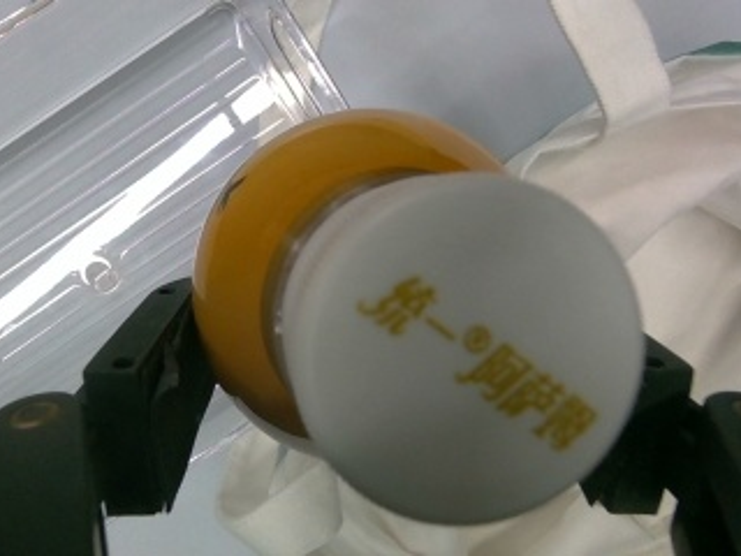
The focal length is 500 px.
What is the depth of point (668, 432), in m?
0.075
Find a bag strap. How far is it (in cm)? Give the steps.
Location: (603, 24)
Opposite edges: (584, 65), (653, 36)
Size in pixels = sqrt((653 - 584)^2 + (65 - 36)^2) = 75 px
Actual size: about 2.4 cm
Distance from the camera = focal length * actual size / size in pixels = 500 * 2.4 / 75 = 16.0 cm
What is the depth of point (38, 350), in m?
0.248
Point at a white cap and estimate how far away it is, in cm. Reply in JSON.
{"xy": [464, 330], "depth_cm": 4.9}
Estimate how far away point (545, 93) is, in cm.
25.2
